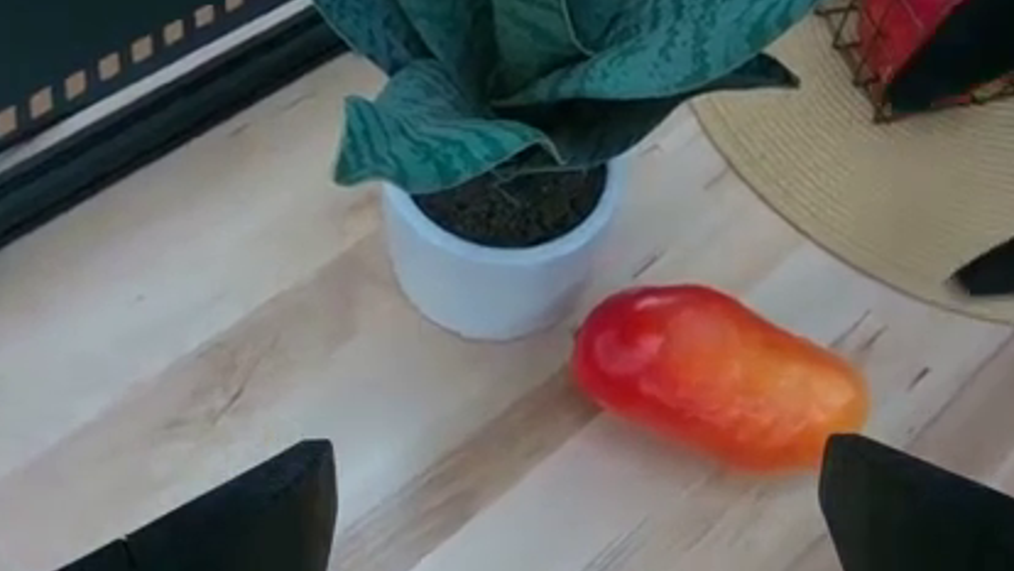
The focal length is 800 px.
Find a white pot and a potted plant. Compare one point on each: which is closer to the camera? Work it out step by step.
White pot: at (495, 292), depth: about 31.3 cm
Potted plant: at (495, 23), depth: about 22.4 cm
Depths: 22.4 < 31.3
Closer: potted plant
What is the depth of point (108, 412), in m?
0.33
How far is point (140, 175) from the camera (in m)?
0.37
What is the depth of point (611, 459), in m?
0.34
